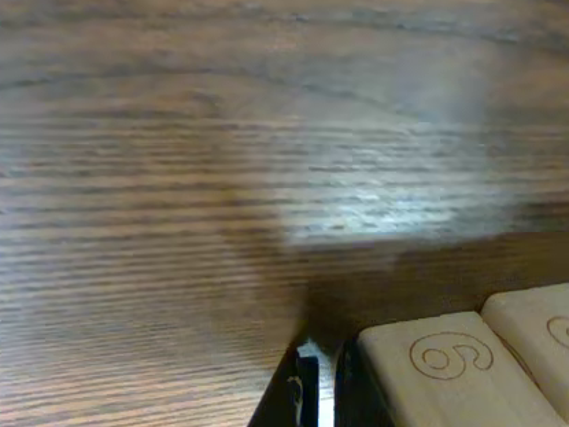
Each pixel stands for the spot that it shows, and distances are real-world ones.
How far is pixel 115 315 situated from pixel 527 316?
82 mm

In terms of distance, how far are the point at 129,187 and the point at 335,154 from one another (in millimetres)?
32

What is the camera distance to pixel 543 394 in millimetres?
80

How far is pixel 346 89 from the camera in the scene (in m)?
0.066

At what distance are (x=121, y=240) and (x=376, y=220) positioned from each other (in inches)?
1.70

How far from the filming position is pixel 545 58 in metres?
0.070

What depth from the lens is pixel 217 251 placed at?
7.6cm

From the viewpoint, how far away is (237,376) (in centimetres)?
9.4

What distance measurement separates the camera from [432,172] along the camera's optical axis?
3.03 inches

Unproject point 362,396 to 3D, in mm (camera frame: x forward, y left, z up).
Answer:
(72, -13, -30)

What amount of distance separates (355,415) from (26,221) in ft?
0.185

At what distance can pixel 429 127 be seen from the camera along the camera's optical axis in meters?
0.072

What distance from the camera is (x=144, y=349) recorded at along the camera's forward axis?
84 millimetres

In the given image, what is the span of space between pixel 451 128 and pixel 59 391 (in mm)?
86

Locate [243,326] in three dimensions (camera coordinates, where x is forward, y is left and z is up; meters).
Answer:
(0.086, 0.008, -0.022)

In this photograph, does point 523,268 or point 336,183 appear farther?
point 523,268

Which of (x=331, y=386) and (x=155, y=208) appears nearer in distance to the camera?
(x=155, y=208)

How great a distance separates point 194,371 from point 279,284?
2.6cm

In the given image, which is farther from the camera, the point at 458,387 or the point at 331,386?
the point at 331,386

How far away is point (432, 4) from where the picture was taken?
0.202 ft

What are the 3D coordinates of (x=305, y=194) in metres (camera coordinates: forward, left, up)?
(0.074, -0.004, 0.003)
